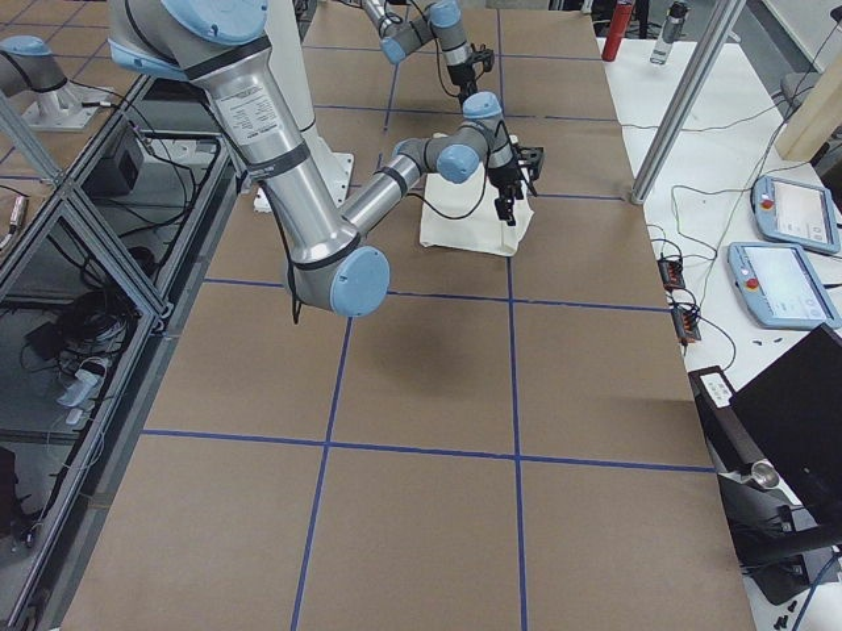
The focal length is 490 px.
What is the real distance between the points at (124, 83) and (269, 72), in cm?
163.9
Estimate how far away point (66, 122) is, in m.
1.69
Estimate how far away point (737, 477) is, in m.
1.07
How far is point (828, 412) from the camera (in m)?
0.80
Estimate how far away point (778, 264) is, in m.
1.42
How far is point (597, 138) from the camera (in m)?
1.63
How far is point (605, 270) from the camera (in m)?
1.30
